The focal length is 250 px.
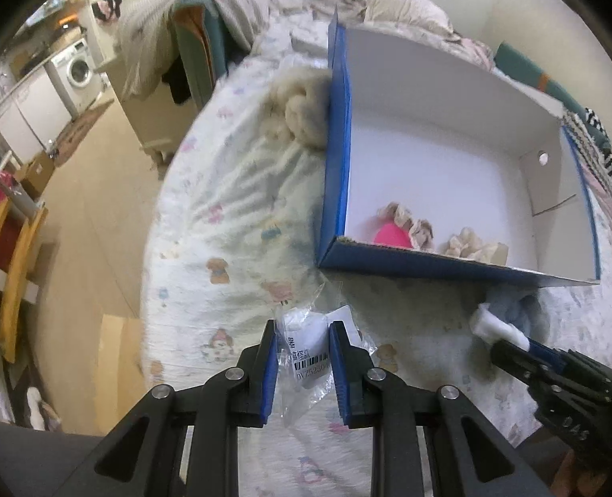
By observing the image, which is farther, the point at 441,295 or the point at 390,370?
the point at 441,295

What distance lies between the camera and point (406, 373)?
183 millimetres

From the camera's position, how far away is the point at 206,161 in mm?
276

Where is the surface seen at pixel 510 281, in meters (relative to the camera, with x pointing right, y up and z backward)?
(0.197, -0.028, -0.175)

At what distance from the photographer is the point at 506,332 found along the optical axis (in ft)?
0.40

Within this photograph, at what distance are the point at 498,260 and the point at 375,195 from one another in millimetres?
172

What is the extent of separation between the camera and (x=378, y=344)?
0.20 meters

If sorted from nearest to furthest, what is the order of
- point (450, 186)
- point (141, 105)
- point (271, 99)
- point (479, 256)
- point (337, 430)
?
point (337, 430), point (479, 256), point (450, 186), point (271, 99), point (141, 105)

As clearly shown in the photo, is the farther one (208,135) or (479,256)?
(208,135)

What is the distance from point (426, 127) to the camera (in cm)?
28.0

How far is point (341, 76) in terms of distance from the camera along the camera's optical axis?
0.16 metres

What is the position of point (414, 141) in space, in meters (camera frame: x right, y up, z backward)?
(0.139, 0.139, -0.273)

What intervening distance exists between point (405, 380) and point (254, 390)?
0.552 feet

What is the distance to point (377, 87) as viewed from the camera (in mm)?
244

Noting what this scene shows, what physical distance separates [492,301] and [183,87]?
85.3 cm

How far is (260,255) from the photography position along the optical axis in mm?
228

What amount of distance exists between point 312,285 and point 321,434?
0.430 ft
